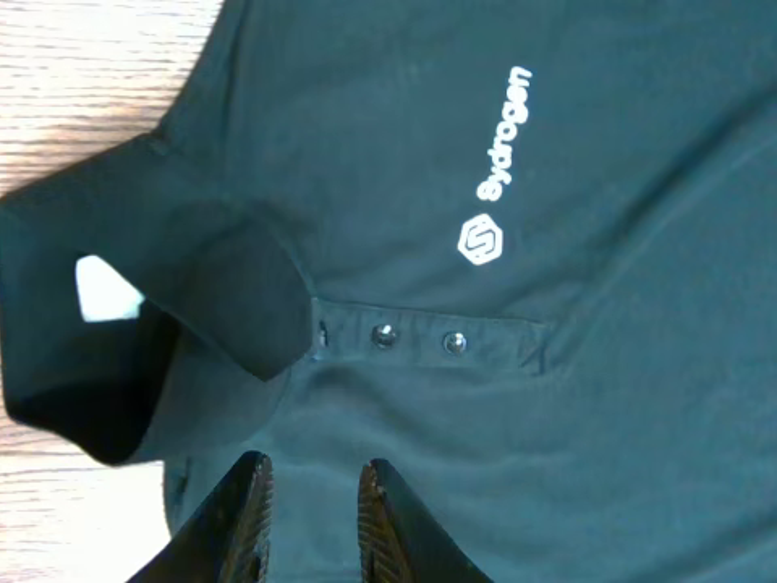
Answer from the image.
Is the logo at [481, 243] within a radius of 310 millimeters around the gripper fingertips?
Yes.
How far is the fabric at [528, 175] from the fingertips, broken down into sideways, up-down and forward-back? (Unit: mm) Number only. Count left and up and forward as positive.
[-107, +8, +195]
